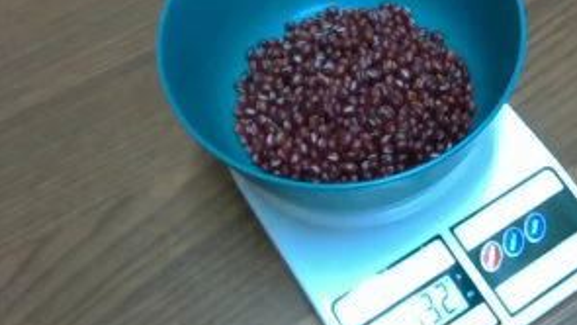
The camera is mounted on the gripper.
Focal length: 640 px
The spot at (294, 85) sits 34.6 cm from the camera.
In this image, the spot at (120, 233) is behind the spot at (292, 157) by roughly 5.9 cm.
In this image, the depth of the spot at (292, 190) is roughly 26.8 cm.
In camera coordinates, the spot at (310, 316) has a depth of 33.8 cm.
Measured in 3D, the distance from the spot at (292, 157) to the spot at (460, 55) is 10.9 cm.
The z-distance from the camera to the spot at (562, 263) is 30.9 cm.
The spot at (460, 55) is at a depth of 34.2 cm.
